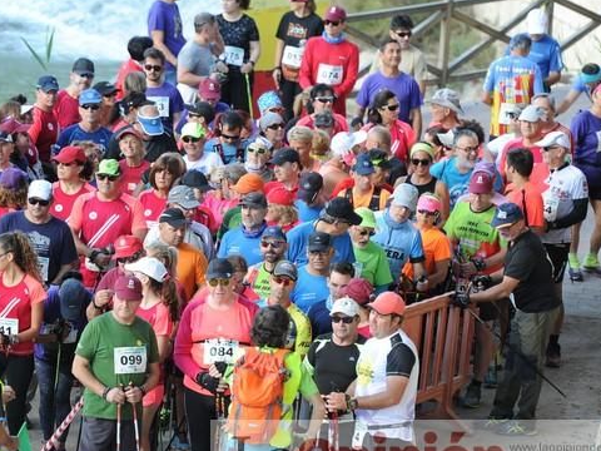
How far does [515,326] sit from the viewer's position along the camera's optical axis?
18.9 m

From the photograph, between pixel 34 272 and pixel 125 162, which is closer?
pixel 34 272

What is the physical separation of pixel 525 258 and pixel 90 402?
389 centimetres

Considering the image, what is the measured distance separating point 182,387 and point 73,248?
134 centimetres

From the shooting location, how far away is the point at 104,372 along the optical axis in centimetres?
1554

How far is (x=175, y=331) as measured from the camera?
17.0 m

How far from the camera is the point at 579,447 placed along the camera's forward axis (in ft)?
59.9

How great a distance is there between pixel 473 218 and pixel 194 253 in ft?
7.69

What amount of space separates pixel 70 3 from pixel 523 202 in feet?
152

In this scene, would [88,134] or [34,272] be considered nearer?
[34,272]

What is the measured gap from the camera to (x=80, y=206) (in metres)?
19.8

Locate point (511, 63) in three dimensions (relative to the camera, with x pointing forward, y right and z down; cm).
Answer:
(2663, 194, -149)

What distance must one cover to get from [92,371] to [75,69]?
32.3 ft

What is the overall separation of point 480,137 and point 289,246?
3.74 metres

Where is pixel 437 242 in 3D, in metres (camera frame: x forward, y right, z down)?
(19.37, 0.92, 0.11)

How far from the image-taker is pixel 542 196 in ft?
68.1

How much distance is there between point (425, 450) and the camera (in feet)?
59.7

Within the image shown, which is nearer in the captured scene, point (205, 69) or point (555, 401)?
point (555, 401)

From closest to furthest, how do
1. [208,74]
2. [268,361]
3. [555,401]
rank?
[268,361] < [555,401] < [208,74]

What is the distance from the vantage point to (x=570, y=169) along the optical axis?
69.7ft

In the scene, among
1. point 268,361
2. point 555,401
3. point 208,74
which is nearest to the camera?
point 268,361

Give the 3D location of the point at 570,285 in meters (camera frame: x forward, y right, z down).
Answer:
(24.47, 2.28, 0.50)

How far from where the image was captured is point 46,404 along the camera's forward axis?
18.1 m
